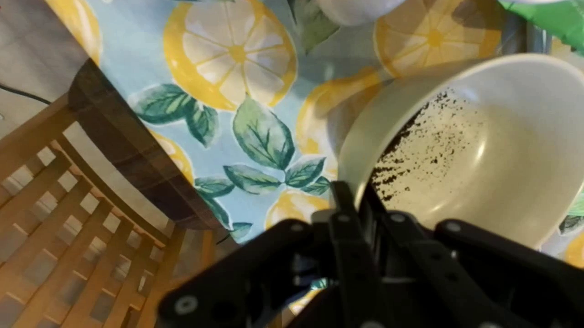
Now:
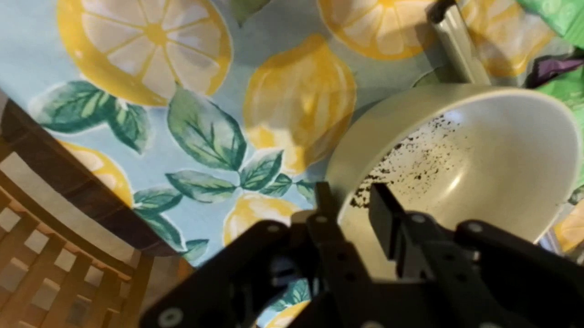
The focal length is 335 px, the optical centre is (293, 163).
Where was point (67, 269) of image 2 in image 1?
[113, 231]
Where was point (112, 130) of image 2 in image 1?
[188, 126]
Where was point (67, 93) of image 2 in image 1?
[159, 92]
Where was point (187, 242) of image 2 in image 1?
[233, 223]
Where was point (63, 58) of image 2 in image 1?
[162, 66]
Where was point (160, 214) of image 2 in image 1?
[214, 198]
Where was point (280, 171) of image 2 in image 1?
[321, 174]
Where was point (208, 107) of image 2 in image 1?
[268, 116]
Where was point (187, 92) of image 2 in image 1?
[253, 101]
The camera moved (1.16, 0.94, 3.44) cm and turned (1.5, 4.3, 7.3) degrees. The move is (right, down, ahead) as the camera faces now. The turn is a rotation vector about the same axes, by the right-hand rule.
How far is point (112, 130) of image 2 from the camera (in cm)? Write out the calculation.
Match in image 1: (188, 126)
Lens distortion: small
Without the rotation = (188, 126) rotated by (-1.5, -4.3, -7.3) degrees = (157, 150)
Disparity in x = 157 − 112 = 45 px
Pixels from centre = 157 − 293 = -136 px
Depth = (focal length × move right − pixels from centre × move ahead) ÷ disparity = (335 × 1.16 − (-136) × 3.44) ÷ 45 = (388.6 − (-467.84)) ÷ 45 = 856.44 ÷ 45 = 19.0 cm
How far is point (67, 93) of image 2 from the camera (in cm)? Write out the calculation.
Match in image 1: (159, 92)
Lens distortion: small
Without the rotation = (159, 92) rotated by (-1.5, -4.3, -7.3) degrees = (122, 119)
Disparity in x = 122 − 67 = 55 px
Pixels from centre = 122 − 293 = -171 px
Depth = (focal length × move right − pixels from centre × move ahead) ÷ disparity = (335 × 1.16 − (-171) × 3.44) ÷ 55 = (388.6 − (-588.24)) ÷ 55 = 976.84 ÷ 55 = 17.8 cm
